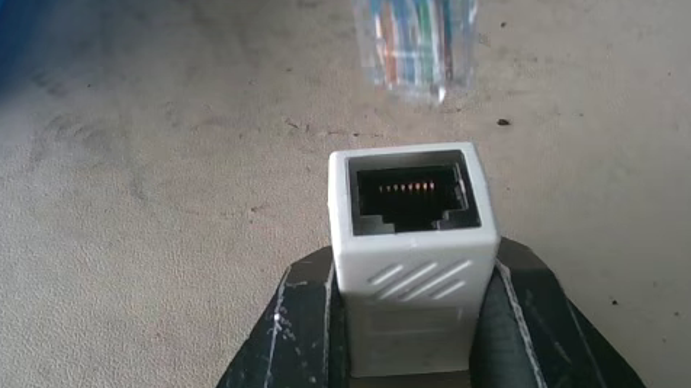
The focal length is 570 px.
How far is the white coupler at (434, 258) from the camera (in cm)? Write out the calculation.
Real size: about 2.0 cm
Edges: (334, 265), (497, 254)
Size in pixels = sqrt((497 - 334)^2 + (265 - 254)^2) = 163 px
Depth = focal length * real size / size in pixels = 570 * 2.0 / 163 = 7.0 cm
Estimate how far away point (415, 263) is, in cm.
7.0
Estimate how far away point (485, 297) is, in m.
0.078
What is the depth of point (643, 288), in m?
0.101
